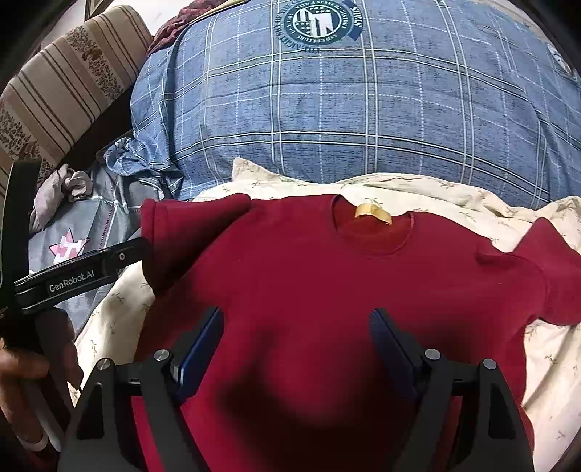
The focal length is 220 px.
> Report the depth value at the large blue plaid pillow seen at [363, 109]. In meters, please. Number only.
0.270
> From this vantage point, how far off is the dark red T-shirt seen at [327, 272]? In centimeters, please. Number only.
18.5
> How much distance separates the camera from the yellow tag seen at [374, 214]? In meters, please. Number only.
0.247
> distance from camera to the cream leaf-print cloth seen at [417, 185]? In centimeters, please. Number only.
27.6
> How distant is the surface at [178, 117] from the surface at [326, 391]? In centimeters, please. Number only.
52.6
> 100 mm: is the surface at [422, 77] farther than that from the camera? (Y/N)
Y
